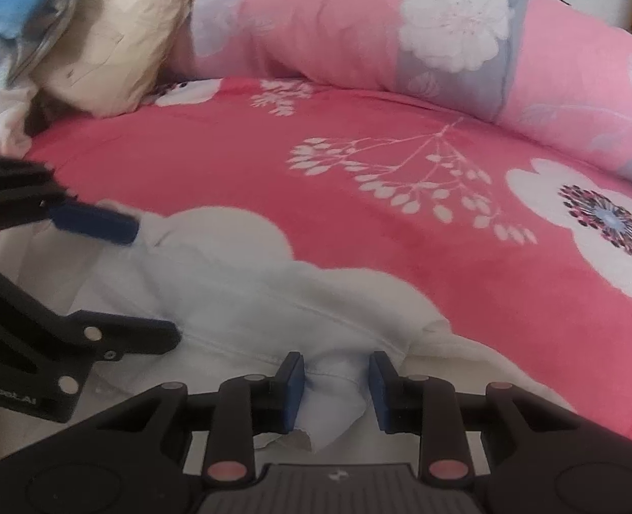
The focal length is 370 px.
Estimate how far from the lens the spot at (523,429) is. Approximately 6.1 centimeters.
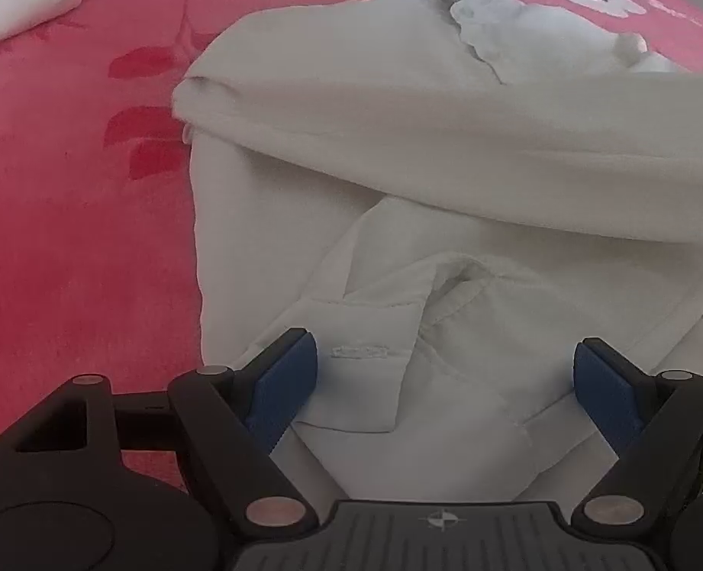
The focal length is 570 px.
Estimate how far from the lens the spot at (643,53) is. Approximately 41.5 centimeters.
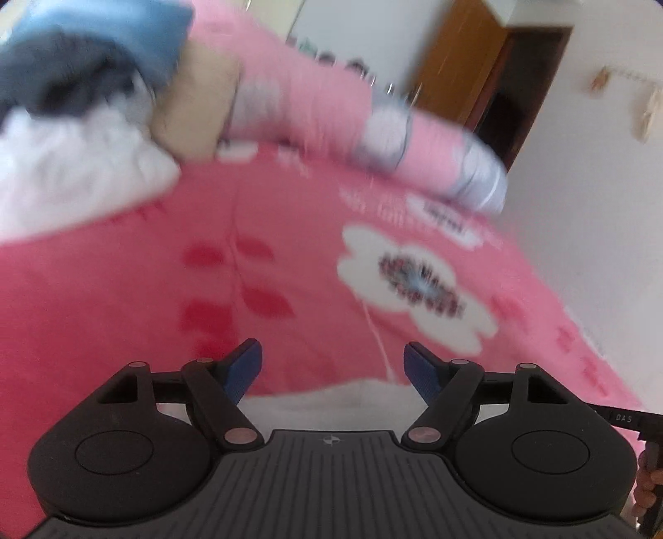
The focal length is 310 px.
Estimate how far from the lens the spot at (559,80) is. Approximately 133.2 centimeters.
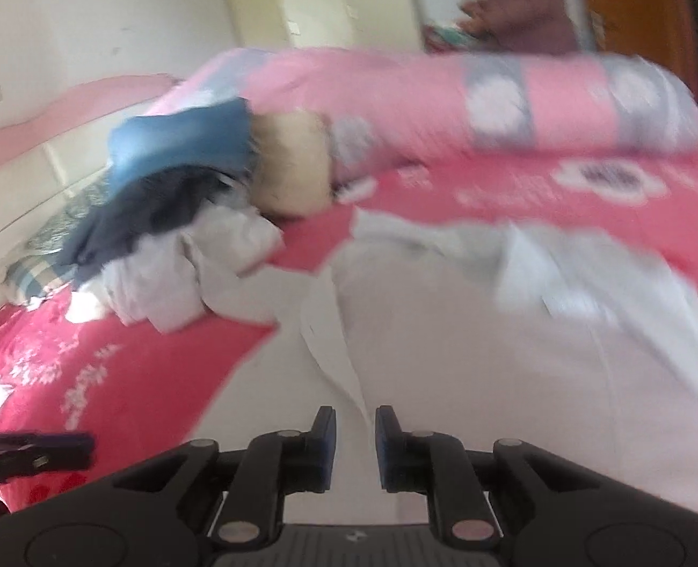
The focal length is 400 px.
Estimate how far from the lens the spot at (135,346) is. Approximately 47.7 centimeters.
